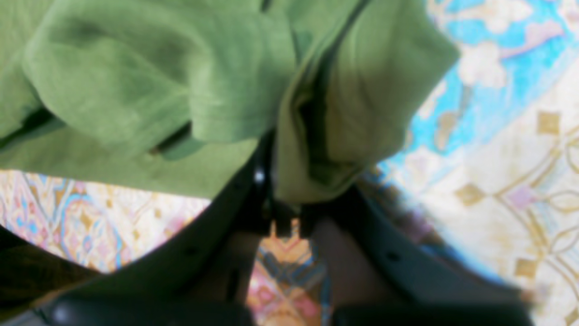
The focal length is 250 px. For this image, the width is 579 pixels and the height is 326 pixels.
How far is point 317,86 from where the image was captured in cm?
9.9

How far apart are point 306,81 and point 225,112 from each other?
0.037 meters

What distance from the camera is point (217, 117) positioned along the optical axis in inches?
4.28

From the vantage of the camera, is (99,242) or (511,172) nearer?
(511,172)

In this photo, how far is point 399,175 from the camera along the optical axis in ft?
0.336

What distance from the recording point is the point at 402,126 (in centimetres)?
9.2

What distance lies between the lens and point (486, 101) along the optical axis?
0.087 meters

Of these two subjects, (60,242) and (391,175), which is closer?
(391,175)

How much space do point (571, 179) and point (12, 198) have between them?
1.403 ft

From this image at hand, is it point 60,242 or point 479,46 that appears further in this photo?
point 60,242

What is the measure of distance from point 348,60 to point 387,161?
0.042 meters

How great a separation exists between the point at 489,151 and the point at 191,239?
0.104 metres

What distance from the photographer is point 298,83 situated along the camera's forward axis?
97 mm

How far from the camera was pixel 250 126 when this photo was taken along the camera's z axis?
0.358ft

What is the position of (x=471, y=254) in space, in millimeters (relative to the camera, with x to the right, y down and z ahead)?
(72, 36, 97)

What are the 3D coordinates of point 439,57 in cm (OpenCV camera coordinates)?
(5.3, -3.7, 8.6)

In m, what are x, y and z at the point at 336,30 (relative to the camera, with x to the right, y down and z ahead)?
(0.018, -0.050, 0.093)

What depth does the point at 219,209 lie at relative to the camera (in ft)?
0.241

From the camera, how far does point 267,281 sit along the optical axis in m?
0.141

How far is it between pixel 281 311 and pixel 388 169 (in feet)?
0.333

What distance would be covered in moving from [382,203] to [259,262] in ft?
0.251
